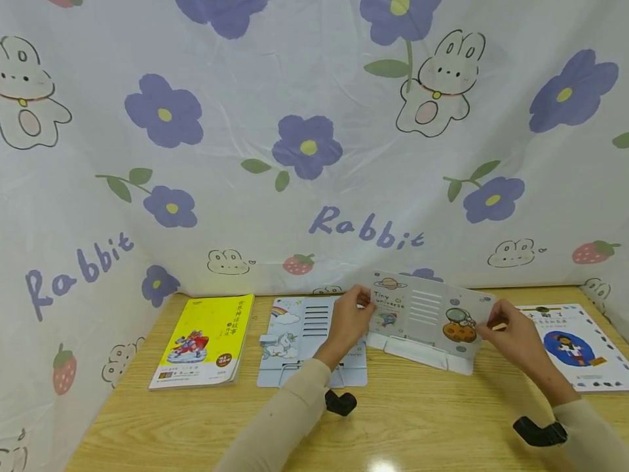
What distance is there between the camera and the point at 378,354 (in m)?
0.631

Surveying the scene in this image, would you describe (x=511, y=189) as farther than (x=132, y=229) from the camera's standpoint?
No

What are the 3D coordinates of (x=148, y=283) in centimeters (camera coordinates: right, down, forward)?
(-38.1, 12.1, 76.0)

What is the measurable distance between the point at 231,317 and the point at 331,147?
48.0 cm

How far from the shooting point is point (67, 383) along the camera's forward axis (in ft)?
1.777

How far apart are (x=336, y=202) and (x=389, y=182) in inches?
4.14

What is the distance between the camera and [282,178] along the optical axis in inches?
22.20

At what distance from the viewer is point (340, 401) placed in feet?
1.579

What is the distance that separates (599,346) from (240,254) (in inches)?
28.92

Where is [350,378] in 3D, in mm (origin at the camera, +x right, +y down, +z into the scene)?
(68, 295, 597)

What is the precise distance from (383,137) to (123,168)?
457 millimetres

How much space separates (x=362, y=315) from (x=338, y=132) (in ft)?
1.139

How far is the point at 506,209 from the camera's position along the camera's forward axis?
1.924 ft

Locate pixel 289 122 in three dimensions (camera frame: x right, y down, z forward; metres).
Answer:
(-0.039, -0.195, 0.502)

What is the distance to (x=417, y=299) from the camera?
57.8 centimetres

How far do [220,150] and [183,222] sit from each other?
7.85 inches

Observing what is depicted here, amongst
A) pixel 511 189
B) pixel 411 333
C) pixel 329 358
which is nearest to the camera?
pixel 329 358

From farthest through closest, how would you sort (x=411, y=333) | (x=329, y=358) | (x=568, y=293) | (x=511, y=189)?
(x=568, y=293) → (x=411, y=333) → (x=511, y=189) → (x=329, y=358)

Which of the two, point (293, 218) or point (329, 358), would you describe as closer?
point (329, 358)

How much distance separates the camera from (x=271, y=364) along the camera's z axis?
632 mm

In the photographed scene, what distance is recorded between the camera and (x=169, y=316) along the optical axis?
30.44 inches

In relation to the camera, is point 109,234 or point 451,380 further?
point 109,234

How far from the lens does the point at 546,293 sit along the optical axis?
28.27 inches
